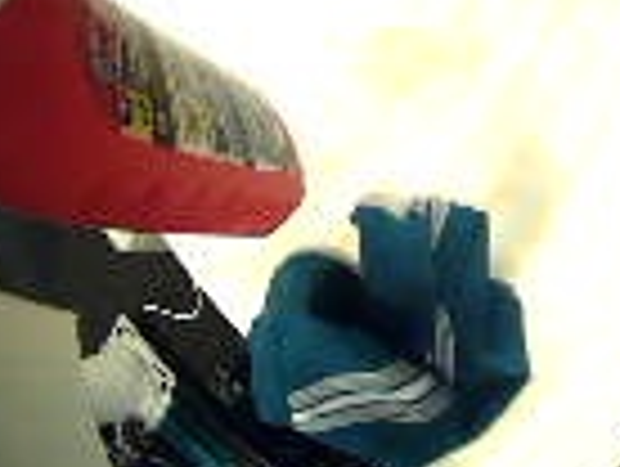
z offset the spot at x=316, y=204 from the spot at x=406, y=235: 11.2cm
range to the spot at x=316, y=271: 42.4cm
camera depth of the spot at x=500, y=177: 38.6cm
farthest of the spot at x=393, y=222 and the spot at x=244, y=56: The spot at x=244, y=56
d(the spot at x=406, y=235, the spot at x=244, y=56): 39.8cm
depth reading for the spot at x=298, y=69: 49.3cm
